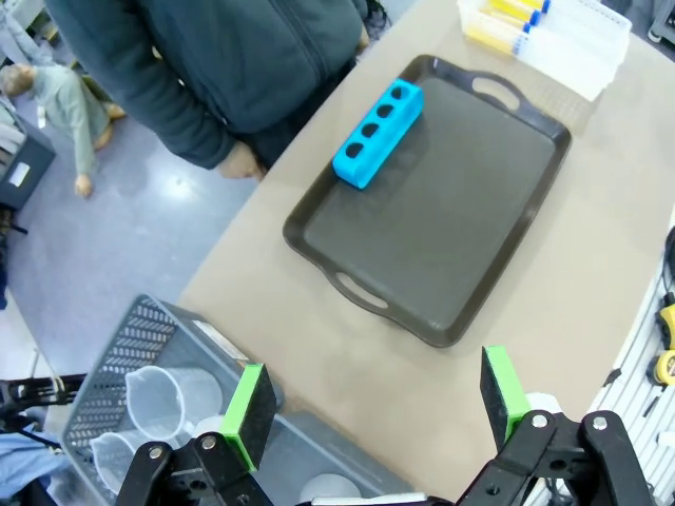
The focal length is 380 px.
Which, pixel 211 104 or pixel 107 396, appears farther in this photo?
pixel 211 104

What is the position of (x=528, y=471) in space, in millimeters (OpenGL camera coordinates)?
(42, -47, -69)

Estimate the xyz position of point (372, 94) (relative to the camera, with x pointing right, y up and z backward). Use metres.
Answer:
(0.053, 0.275, -0.596)

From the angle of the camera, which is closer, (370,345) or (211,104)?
(370,345)

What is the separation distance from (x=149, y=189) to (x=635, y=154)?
1.946m

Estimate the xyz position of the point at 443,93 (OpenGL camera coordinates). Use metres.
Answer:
(0.167, 0.271, -0.569)

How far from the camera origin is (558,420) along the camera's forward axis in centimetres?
8.7

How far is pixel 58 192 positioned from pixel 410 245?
237.0cm

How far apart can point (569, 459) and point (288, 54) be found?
0.608 meters

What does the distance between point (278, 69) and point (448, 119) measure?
27.9 cm

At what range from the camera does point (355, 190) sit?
557 mm

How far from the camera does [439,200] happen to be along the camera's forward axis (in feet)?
1.738

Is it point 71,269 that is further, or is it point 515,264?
point 71,269

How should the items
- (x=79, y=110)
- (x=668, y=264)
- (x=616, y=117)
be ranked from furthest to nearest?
(x=79, y=110)
(x=668, y=264)
(x=616, y=117)

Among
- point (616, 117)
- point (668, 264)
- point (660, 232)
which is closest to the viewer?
point (660, 232)

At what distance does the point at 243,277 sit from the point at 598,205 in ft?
1.818

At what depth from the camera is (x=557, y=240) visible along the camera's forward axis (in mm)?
489

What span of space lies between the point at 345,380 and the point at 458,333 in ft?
0.533

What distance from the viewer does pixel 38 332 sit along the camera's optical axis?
1.715 metres

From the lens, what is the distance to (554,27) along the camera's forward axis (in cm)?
56.6

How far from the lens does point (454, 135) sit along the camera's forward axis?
1.801 ft

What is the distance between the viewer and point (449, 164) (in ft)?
1.767

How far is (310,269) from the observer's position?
1.790ft
